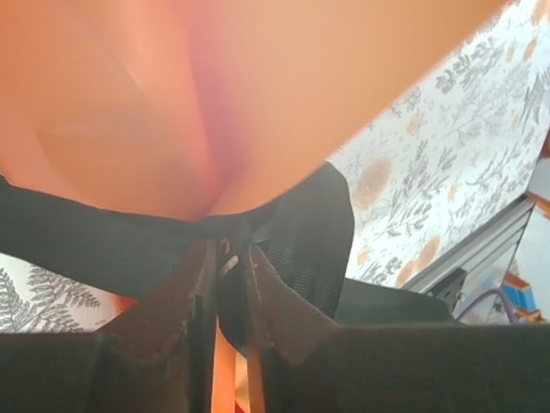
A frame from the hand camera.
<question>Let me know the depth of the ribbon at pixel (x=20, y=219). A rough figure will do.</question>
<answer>16 centimeters.</answer>
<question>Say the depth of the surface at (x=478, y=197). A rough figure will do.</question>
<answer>54 centimeters.</answer>
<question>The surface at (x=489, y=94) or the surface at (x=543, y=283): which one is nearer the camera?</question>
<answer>The surface at (x=489, y=94).</answer>
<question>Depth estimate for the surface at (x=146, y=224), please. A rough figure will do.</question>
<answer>15 centimeters.</answer>
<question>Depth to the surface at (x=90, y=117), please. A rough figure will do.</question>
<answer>10 centimeters.</answer>
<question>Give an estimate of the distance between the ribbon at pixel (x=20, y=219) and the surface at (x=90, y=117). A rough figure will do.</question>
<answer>8 centimeters.</answer>
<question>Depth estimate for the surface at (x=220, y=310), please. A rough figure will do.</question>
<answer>14 centimeters.</answer>
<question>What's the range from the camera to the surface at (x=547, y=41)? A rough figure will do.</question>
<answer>49 centimeters.</answer>
